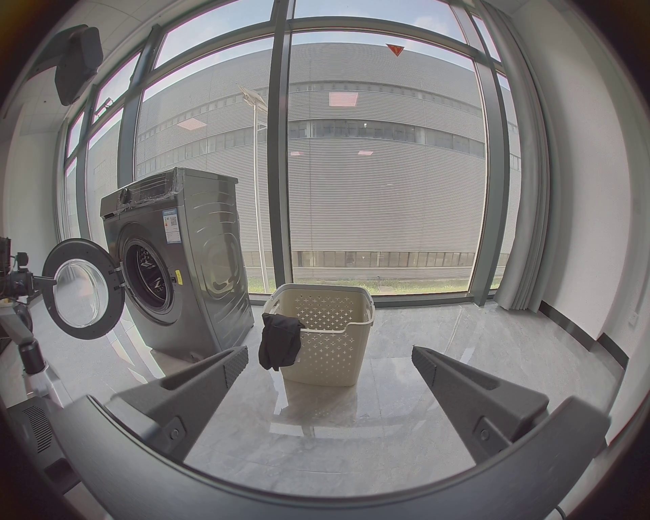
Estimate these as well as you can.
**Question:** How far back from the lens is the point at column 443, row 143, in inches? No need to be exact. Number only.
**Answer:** 34

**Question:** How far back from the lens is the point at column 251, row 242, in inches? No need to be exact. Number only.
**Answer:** 45

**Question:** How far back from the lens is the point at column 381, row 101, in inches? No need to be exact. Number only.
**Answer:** 32

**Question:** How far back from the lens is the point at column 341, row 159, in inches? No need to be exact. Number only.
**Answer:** 37

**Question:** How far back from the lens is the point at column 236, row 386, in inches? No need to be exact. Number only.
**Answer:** 24

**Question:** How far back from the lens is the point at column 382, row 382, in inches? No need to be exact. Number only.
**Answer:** 25

